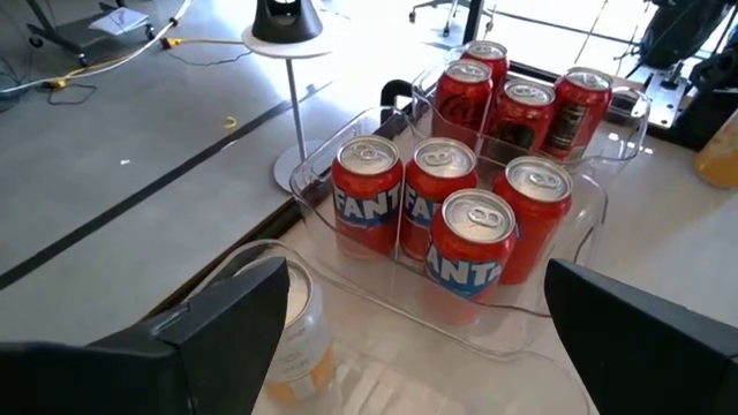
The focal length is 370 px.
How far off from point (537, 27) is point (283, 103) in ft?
7.004

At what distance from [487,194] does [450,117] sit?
0.180 metres

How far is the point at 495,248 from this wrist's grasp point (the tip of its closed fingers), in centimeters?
17.9

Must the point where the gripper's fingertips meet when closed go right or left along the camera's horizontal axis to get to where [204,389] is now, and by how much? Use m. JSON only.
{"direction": "left", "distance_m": 0.040}

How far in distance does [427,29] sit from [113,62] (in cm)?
234.5

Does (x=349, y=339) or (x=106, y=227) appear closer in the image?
(x=349, y=339)

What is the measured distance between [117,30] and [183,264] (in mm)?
2197

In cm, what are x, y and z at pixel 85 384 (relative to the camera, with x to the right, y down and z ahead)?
(-3.3, 2.0, 4.2)

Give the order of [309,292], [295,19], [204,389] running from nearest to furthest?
[204,389] < [309,292] < [295,19]

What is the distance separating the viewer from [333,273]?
39.5cm

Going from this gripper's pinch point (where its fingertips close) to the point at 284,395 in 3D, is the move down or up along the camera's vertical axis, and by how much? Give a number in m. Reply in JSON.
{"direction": "down", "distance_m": 0.125}

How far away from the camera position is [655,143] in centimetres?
56.0

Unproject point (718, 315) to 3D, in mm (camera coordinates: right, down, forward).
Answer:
(341, 102, 364)

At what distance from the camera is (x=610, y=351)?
0.078 metres

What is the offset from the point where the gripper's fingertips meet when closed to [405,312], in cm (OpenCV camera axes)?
(2.2, 8.0, 25.5)

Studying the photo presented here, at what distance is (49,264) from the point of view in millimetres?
1445

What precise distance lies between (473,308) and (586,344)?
241 millimetres

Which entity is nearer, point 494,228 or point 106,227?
point 494,228

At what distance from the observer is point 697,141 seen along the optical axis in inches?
21.31

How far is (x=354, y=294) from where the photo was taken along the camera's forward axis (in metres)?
0.377

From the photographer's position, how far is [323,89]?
2.372 m

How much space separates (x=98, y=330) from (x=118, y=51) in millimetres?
2329

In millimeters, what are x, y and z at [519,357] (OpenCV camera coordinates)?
(132, 132, 333)

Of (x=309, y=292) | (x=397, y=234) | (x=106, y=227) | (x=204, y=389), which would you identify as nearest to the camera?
(x=204, y=389)

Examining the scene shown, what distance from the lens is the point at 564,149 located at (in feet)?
1.504

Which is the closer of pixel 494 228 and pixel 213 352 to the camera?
pixel 213 352

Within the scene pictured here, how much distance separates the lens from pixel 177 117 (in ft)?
7.032
